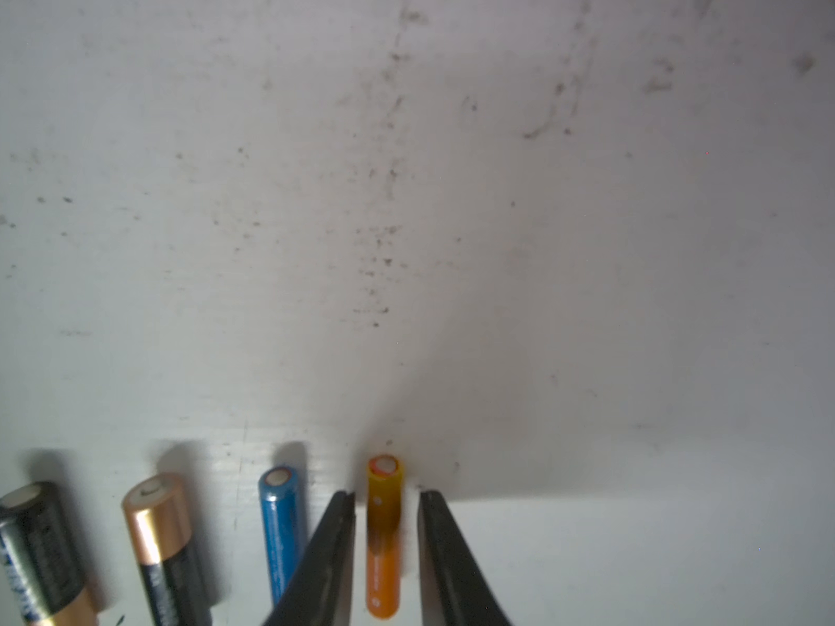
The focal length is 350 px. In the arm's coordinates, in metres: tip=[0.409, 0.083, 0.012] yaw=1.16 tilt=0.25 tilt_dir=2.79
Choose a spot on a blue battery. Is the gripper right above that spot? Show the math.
Blue battery: pixel (278, 483)
Going straight down, the gripper lands at: (380, 512)
Gap right in the image ≈ -0.028 m
Gap up in the image ≈ 0.009 m
Image right, in the arm's axes = (cos(yaw), sin(yaw)) = (cos(1.16), sin(1.16)) = (0.399, 0.917)
Image up, in the arm's axes = (-sin(yaw), cos(yaw)) = (-0.917, 0.399)
Move = gap right · image right + gap up · image up = -0.028 · (0.399, 0.917) + 0.009 · (-0.917, 0.399) = (-0.019, -0.022) m
Target = tip + move = (0.409, 0.083) + (-0.019, -0.022) = (0.390, 0.061) m
Length of the move = √((-0.019)² + (-0.022)²) = 0.029 m
Lined up (within 0.02 m)? 0.029 ≥ 0.02, so no
